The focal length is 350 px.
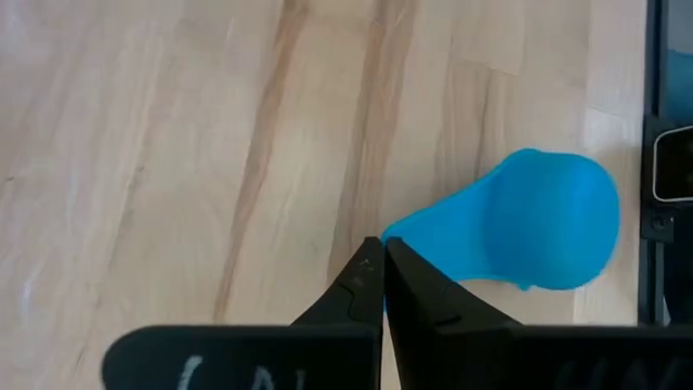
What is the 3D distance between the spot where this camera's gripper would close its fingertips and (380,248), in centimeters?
1.4

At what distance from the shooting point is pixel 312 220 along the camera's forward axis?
17.2 centimetres

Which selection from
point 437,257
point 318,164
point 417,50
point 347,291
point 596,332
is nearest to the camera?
point 596,332

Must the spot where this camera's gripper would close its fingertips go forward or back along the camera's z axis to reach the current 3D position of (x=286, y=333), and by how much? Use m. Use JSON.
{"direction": "back", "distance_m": 0.074}

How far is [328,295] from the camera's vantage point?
7.0 cm

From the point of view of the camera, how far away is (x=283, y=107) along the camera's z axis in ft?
0.577

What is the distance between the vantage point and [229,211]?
164 mm

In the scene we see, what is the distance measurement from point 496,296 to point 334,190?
10.4cm

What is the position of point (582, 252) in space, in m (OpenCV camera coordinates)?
(0.095, 0.022, 0.143)

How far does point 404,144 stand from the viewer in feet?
0.615

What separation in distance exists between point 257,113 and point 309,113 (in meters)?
0.026

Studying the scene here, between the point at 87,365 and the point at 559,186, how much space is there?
0.209 metres

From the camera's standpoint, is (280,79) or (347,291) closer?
(347,291)

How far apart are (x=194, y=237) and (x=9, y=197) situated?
76mm

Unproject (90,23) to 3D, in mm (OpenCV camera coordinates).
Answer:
(-121, -82, 162)

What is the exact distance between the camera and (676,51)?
0.784 ft

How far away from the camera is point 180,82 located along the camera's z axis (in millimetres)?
167

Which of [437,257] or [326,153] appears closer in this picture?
[437,257]

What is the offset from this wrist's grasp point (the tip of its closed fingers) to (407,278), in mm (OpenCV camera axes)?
(3, -1, -33)

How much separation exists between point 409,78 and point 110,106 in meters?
0.149

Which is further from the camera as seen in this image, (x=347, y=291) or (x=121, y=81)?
(x=121, y=81)

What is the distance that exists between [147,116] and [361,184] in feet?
0.347

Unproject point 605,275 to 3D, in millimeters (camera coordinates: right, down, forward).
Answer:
(151, 46, 205)

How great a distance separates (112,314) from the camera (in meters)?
0.148

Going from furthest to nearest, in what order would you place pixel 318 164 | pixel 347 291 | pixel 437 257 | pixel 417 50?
pixel 417 50 > pixel 318 164 > pixel 437 257 > pixel 347 291

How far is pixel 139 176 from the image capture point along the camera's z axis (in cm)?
15.8

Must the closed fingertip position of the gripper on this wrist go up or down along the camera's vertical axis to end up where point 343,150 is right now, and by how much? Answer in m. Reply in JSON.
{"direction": "up", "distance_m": 0.044}
